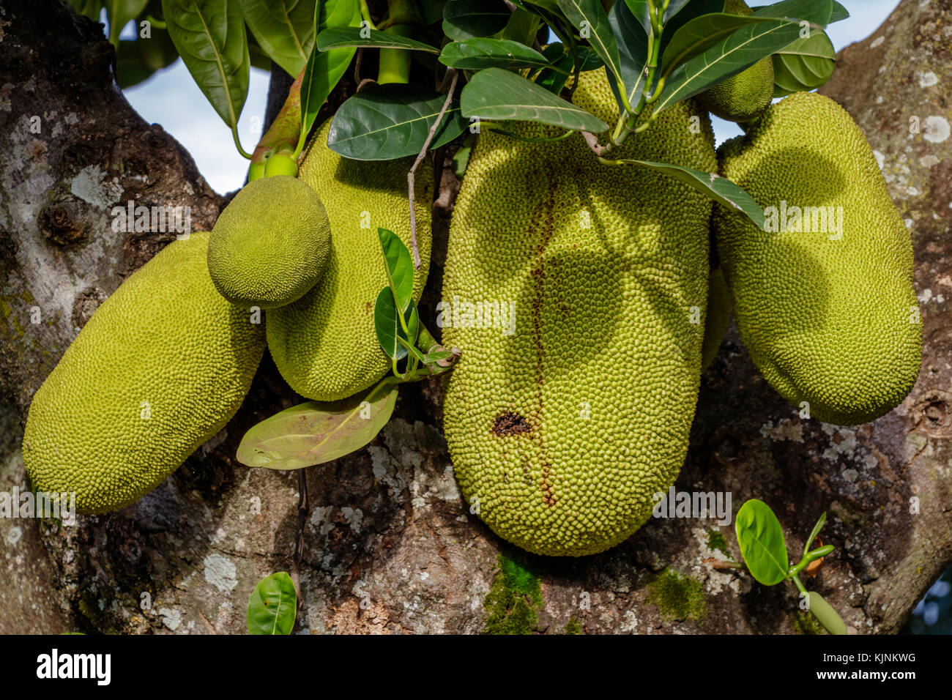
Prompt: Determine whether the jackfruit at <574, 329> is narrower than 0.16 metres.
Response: No

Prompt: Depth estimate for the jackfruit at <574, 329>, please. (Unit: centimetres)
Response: About 90.1 centimetres from the camera.

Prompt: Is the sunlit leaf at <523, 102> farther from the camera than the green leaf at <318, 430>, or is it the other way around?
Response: It would be the green leaf.

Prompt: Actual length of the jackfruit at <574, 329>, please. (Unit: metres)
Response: It's about 0.439 metres long.

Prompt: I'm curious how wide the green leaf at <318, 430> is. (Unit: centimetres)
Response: Probably around 5.7 centimetres.

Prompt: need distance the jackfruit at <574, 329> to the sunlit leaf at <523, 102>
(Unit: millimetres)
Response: Straight line: 212 millimetres.

